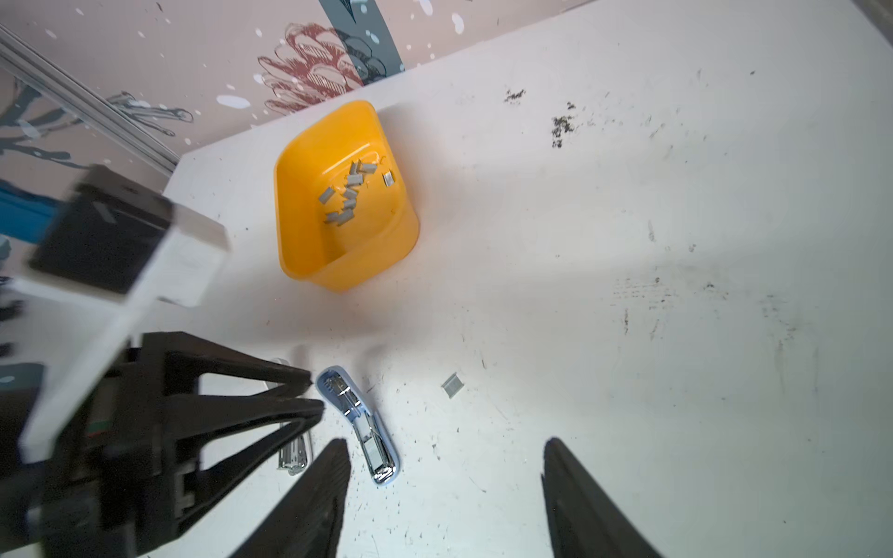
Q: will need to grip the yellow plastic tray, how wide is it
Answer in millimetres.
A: For the yellow plastic tray, the width is 169 millimeters.
